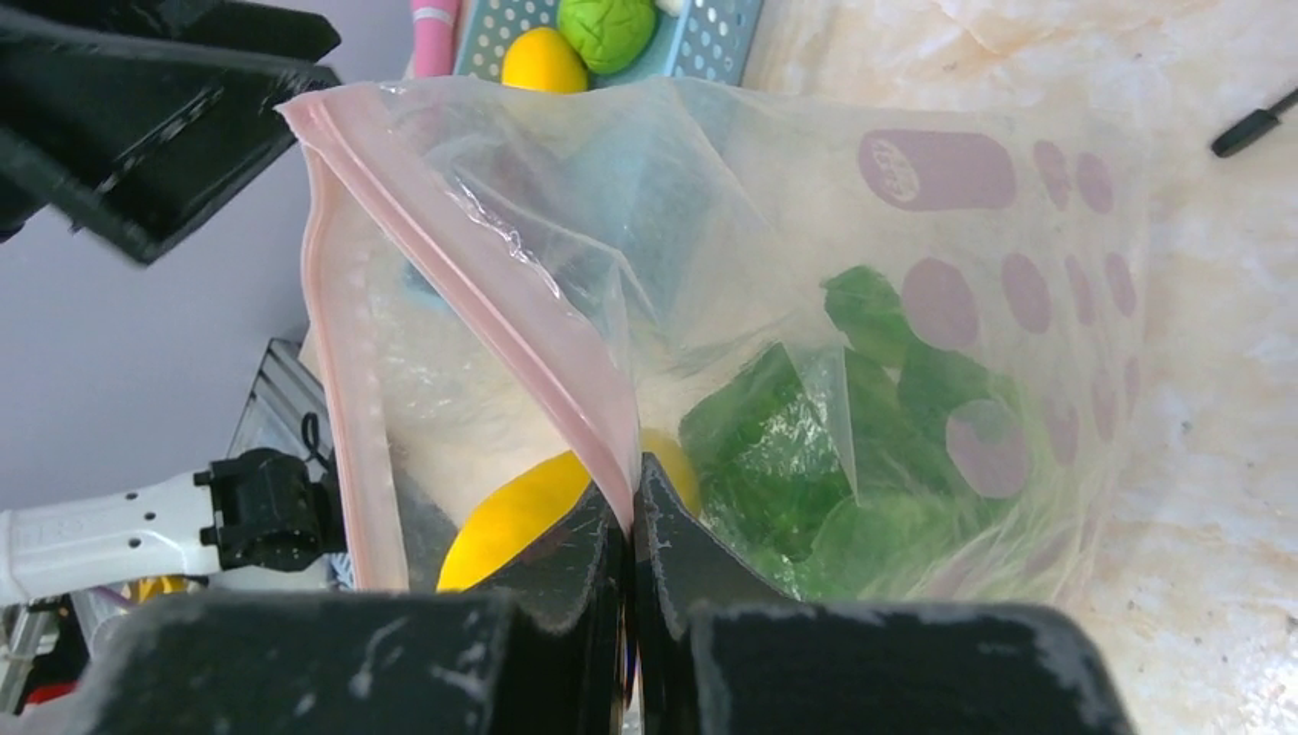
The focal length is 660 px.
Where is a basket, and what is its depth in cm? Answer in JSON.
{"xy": [700, 42], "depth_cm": 39.4}
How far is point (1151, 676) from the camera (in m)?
0.29
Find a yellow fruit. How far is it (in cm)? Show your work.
Position in the image: (542, 68)
Opposite edges: (505, 54), (582, 63)
Apparent size = √((582 - 505)² + (63 - 54)²) = 78 px
Physical size ≈ 5.9 cm
Distance = focal length × physical size / apparent size = 660 × 5.9 / 78 = 49.9 cm
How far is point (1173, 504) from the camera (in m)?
0.29
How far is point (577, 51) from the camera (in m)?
0.48
